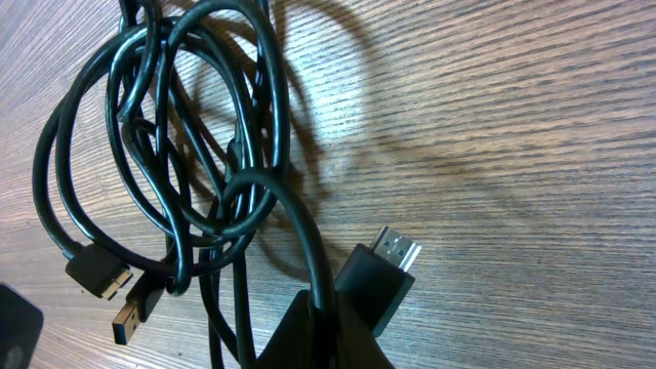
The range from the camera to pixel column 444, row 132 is 117 millimeters.
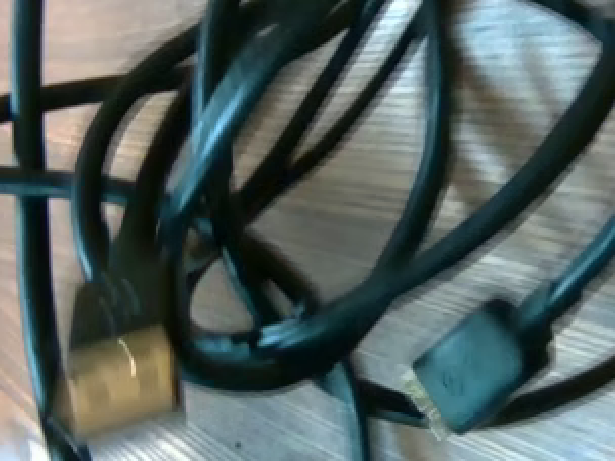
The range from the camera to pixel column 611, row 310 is 144 millimeters.
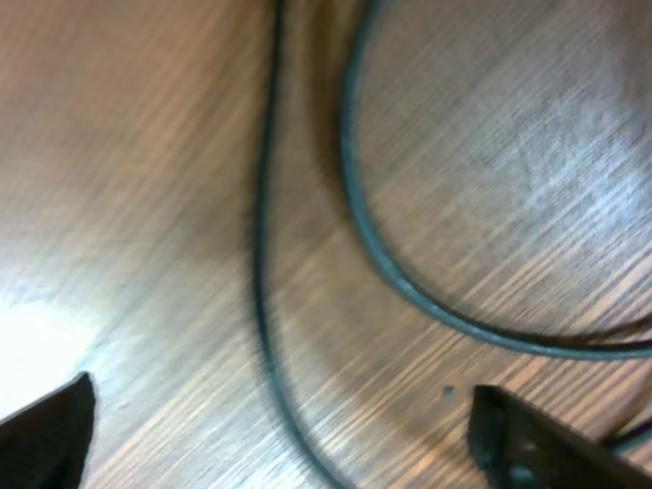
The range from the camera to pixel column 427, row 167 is 122 millimeters.
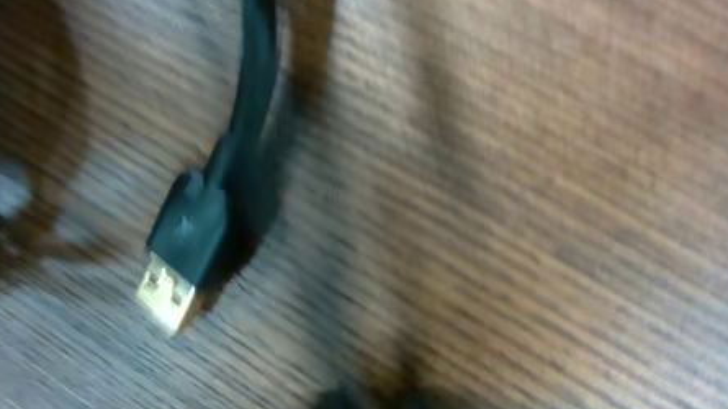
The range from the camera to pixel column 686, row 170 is 74 millimeters.
